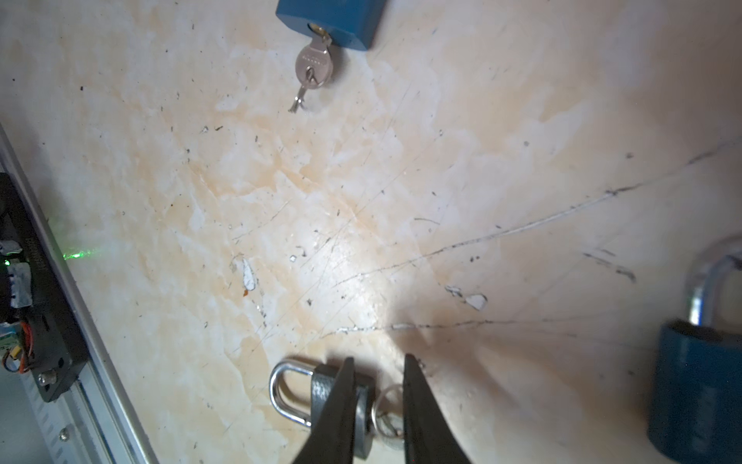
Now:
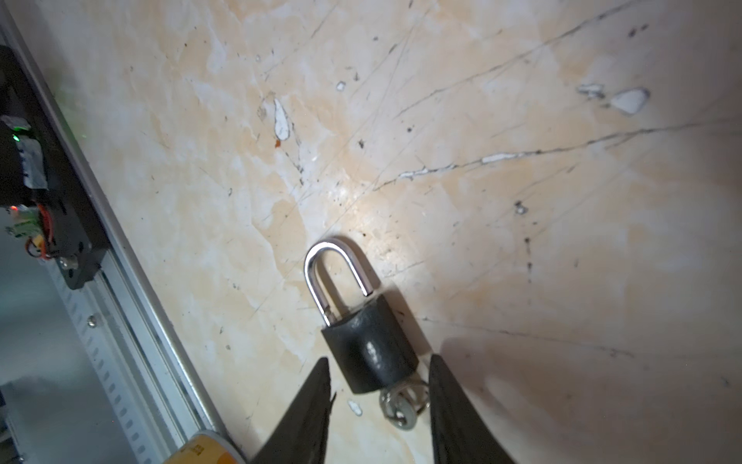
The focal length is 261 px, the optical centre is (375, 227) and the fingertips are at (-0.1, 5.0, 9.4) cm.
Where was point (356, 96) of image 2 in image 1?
[304, 267]
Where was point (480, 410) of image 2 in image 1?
out of view
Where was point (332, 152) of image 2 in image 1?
[287, 305]
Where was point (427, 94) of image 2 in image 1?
[353, 275]
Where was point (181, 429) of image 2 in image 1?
out of view
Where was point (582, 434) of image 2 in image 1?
out of view
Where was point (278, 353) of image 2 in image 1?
out of view
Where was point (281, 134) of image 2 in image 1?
[248, 285]
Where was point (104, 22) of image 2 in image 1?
[102, 173]
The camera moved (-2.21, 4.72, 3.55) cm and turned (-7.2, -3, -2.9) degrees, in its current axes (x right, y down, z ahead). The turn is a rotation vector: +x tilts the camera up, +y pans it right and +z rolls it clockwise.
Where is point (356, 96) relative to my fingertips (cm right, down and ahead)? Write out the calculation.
Match in image 1: (304, 267)
Lens distortion: small
Corrected for the turn = (304, 267) rotated by (7.2, 3, 2.9) degrees = (318, 230)
Shift in y = 230 - 96 = 134 px
Pixels from centre = 230 - 227 = 3 px
Depth = (focal length · move down - pixels from centre · move ahead) / shift = (261 · 4.72 - 3 · 3.55) / 134 = (1231.92 - 10.65) / 134 = 1221.27 / 134 = 9.1 cm
Right of the camera ≈ -0.7 cm
Down from the camera ≈ -4.3 cm
Offset = (right, down, depth) - fingertips = (-0.7, -4.3, 9.1) - (-0.1, 5.0, 9.4) = (-0.6, -9.3, -0.3) cm
Between the fingers? no
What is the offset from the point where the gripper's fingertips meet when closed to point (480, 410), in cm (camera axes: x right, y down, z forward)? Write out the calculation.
Match in image 1: out of view, so can't triangulate
Depth by eye ≈ 9.5 cm
Right of the camera ≈ 3.8 cm
Down from the camera ≈ 6.3 cm
Offset = (right, down, depth) - fingertips = (3.8, 6.3, 9.5) - (-0.1, 5.0, 9.4) = (3.9, 1.3, 0.1) cm
Between the fingers? maybe
